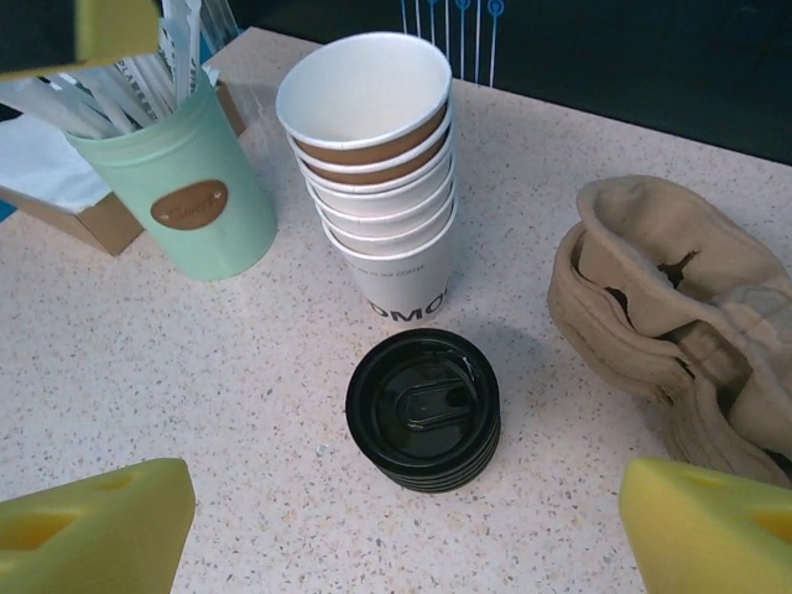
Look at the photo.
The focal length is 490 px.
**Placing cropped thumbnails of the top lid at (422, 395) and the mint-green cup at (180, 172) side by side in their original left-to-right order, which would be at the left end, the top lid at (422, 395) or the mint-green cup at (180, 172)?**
the mint-green cup

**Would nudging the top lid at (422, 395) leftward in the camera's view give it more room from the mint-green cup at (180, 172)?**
no

